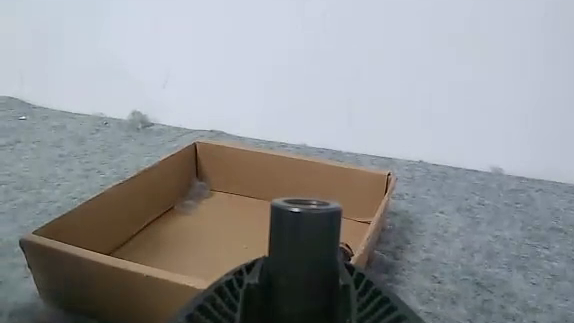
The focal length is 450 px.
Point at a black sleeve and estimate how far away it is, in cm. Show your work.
Position in the image: (302, 238)
Edge pixels: (266, 271), (339, 273)
Size in the image = sqrt((339 - 266)**2 + (273 - 271)**2) = 73 px
True size ~ 1.8 cm
Distance = focal length * true size / size in the image = 450 * 1.8 / 73 = 11.1 cm
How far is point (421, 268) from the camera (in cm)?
27.1
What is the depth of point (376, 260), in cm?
27.8
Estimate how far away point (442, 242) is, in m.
0.300
